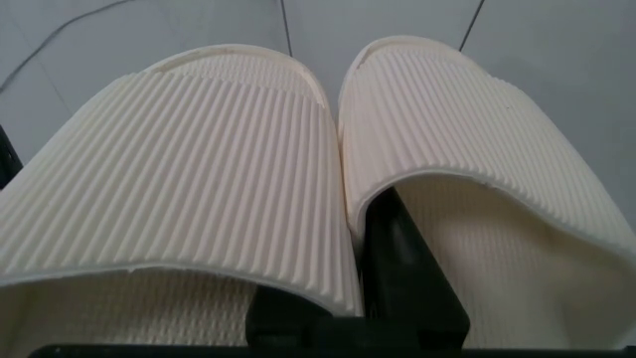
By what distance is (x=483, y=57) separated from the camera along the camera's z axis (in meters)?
0.249

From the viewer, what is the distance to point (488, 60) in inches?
9.72
